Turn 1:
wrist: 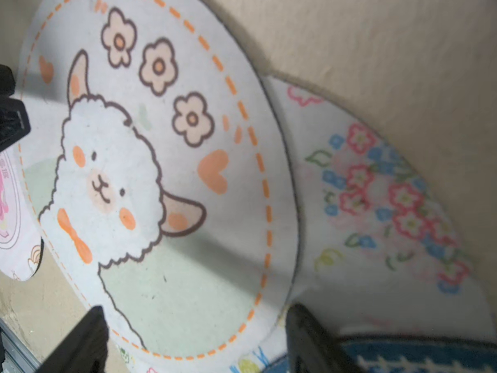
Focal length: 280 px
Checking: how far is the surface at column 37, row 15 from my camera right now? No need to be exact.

12 centimeters

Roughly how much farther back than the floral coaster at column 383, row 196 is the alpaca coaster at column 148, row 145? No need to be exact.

3 centimeters

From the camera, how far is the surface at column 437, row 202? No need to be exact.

8 centimeters

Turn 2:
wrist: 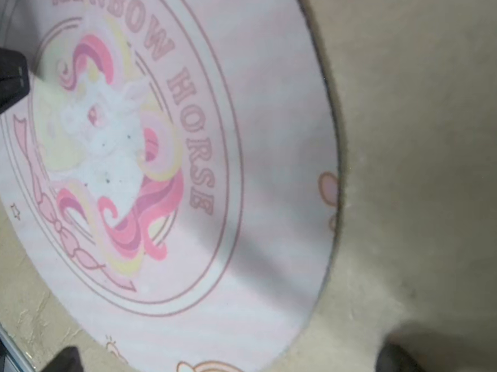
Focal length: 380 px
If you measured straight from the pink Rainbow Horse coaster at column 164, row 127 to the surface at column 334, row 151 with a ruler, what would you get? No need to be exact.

6 centimeters

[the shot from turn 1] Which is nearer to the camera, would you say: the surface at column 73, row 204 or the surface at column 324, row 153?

the surface at column 324, row 153

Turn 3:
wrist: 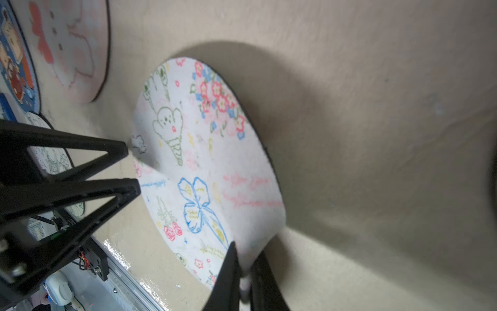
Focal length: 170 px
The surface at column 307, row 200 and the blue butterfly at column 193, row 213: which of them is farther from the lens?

the blue butterfly at column 193, row 213

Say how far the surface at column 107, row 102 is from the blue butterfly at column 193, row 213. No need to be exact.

13 centimeters

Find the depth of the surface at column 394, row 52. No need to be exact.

6 centimeters

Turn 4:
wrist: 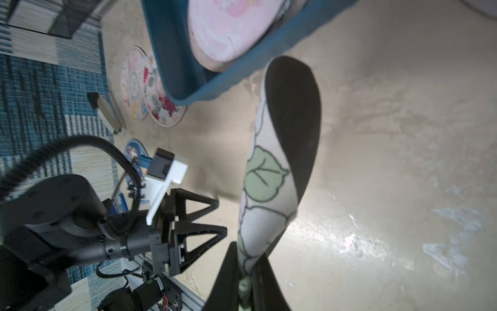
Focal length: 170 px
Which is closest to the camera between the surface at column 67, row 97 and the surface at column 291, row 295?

the surface at column 291, row 295

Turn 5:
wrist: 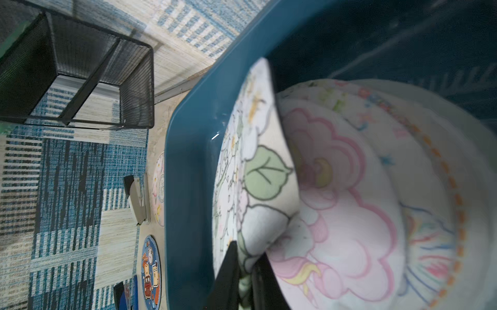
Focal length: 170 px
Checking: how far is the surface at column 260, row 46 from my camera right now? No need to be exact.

14 centimeters

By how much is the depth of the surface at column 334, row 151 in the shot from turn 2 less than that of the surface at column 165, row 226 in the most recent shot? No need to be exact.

13 centimeters

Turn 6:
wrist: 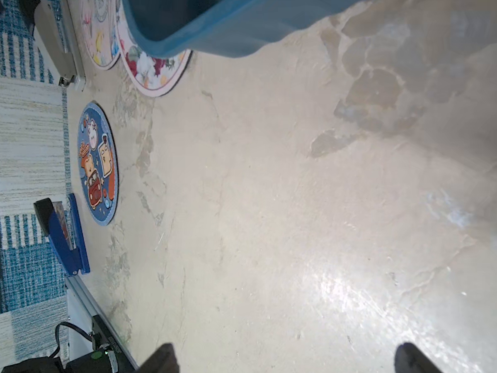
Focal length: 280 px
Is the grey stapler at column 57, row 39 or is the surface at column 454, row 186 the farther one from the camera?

the grey stapler at column 57, row 39

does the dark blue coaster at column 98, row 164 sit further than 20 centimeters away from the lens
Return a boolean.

true

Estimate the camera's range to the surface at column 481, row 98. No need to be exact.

12 centimeters

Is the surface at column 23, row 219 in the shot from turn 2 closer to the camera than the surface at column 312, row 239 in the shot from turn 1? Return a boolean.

false

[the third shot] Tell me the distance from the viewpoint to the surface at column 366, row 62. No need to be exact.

7 centimeters

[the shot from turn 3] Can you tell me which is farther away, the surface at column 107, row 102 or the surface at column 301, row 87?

the surface at column 107, row 102

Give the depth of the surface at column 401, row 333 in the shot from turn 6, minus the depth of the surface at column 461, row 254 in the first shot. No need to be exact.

7 centimeters

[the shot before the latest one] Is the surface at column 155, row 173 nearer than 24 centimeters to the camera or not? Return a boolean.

false

